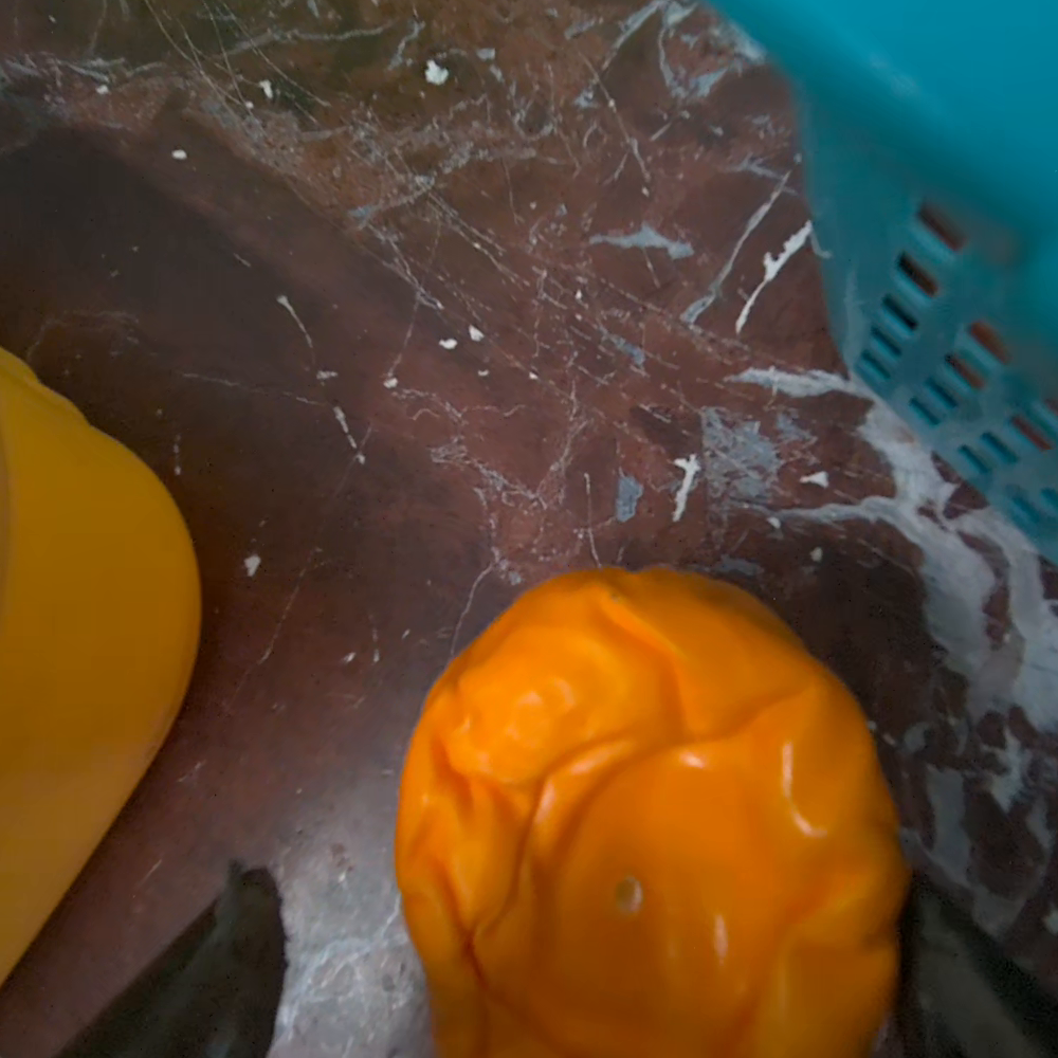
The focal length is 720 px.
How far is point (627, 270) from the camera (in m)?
0.152
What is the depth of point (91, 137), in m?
0.176
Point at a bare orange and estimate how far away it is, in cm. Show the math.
Location: (649, 822)
Edge pixels: (395, 847), (899, 847)
Apparent size = 899 − 395 = 504 px
Physical size ≈ 5.8 cm
Distance = focal length × physical size / apparent size = 720 × 5.8 / 504 = 8.3 cm
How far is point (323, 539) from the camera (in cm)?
14.6
